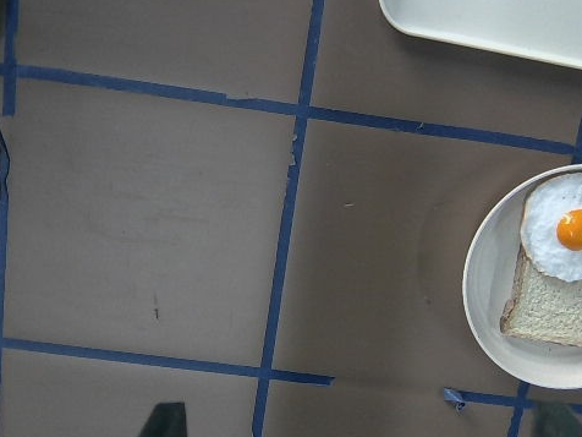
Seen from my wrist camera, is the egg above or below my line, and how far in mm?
17 mm up
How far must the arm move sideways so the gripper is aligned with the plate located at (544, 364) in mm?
199 mm to the right
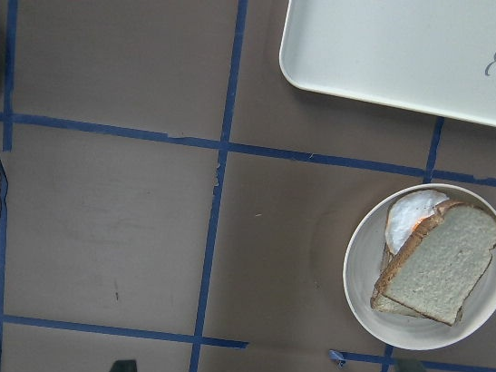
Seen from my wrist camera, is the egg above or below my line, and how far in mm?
37 mm up
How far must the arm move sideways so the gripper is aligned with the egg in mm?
194 mm to the right
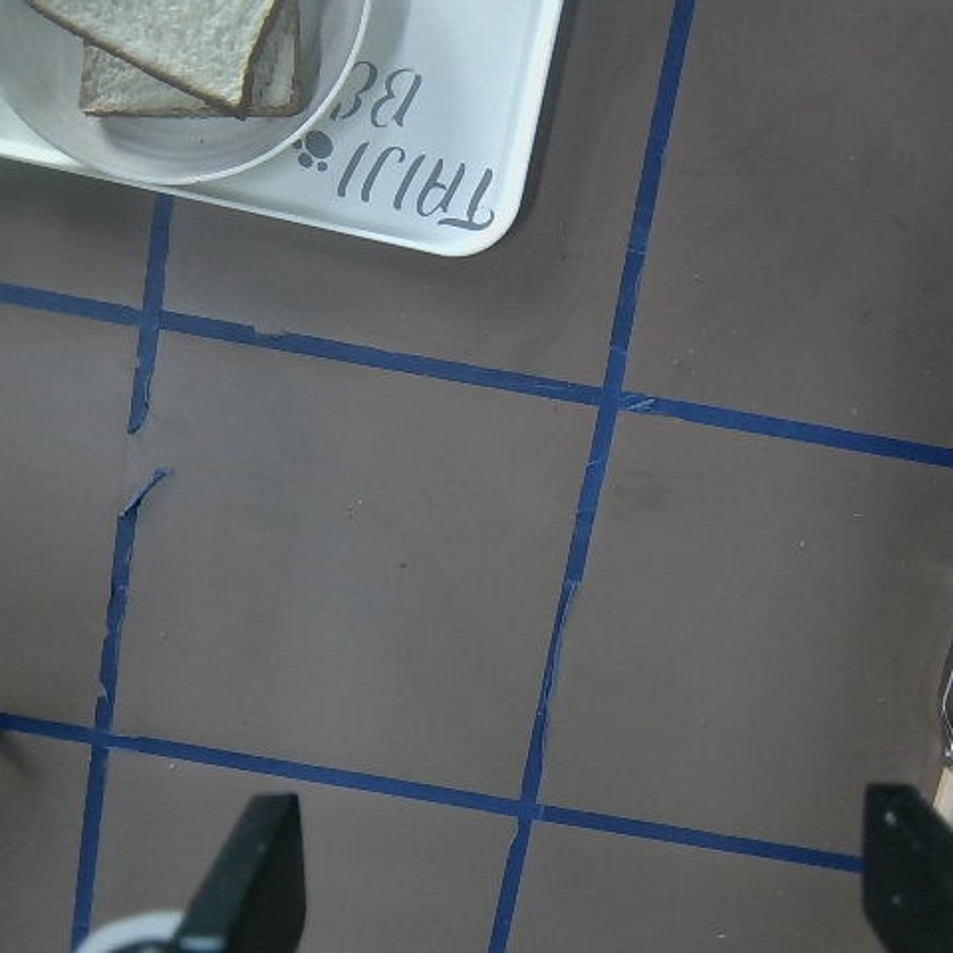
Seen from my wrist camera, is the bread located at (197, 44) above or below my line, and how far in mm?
231 mm up
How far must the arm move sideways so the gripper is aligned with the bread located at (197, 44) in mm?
155 mm to the left
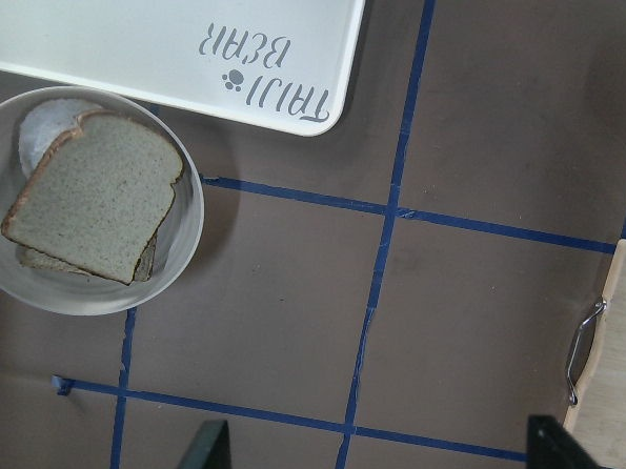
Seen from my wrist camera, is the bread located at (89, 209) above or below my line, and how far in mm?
71 mm up
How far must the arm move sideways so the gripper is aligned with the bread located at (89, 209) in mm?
226 mm to the left
